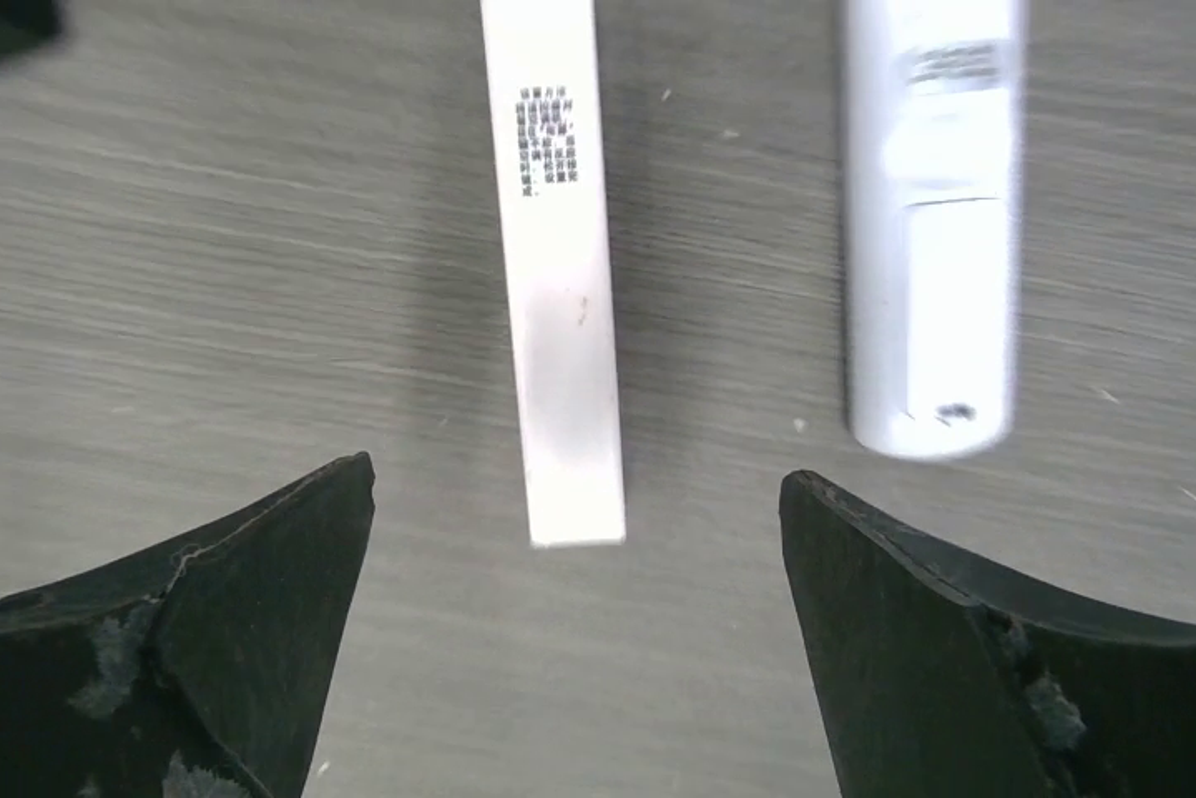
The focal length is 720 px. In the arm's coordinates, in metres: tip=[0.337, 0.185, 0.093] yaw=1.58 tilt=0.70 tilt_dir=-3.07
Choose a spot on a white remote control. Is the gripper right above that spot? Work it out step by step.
White remote control: at (932, 145)
Going straight down, the gripper lands at: (585, 424)
Gap right in the image ≈ 0.092 m
Gap up in the image ≈ 0.077 m
Image right, in the arm's axes = (cos(yaw), sin(yaw)) = (cos(1.58), sin(1.58)) = (-0.009, 1.000)
Image up, in the arm's axes = (-sin(yaw), cos(yaw)) = (-1.000, -0.009)
Move = gap right · image right + gap up · image up = 0.092 · (-0.009, 1.000) + 0.077 · (-1.000, -0.009) = (-0.078, 0.091) m
Target = tip + move = (0.337, 0.185) + (-0.078, 0.091) = (0.259, 0.276) m
Length of the move = √((-0.078)² + 0.091²) = 0.120 m
Lined up (within 0.02 m)? 0.120 ≥ 0.02, so no
